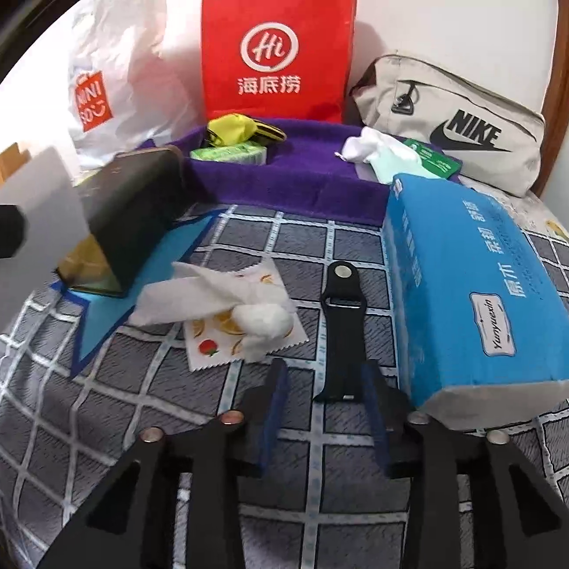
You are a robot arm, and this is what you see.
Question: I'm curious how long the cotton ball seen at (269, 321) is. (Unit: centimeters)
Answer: Approx. 2.9 cm

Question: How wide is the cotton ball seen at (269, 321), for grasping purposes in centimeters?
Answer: Approx. 1.6 cm

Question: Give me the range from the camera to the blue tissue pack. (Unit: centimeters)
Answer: Approx. 7.8 cm

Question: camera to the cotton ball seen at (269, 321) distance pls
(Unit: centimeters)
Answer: Approx. 12.3 cm

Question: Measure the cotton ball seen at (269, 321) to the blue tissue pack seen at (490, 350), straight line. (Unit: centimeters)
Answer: Approx. 9.4 cm

